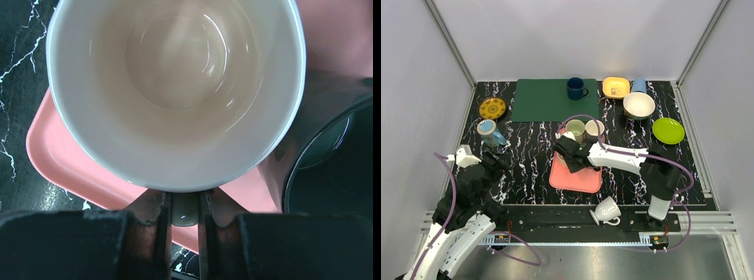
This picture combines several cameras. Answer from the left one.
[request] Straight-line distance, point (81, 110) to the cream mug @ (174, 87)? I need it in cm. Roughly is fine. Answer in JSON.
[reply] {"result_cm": 8}
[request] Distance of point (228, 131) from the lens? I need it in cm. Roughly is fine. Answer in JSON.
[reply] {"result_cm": 10}
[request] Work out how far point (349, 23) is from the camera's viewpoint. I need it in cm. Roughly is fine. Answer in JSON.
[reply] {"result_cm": 15}
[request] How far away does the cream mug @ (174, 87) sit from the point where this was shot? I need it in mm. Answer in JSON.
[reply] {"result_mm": 155}
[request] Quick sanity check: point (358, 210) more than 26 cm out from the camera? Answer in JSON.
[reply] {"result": false}
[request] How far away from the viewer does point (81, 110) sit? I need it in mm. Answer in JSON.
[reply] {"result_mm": 90}
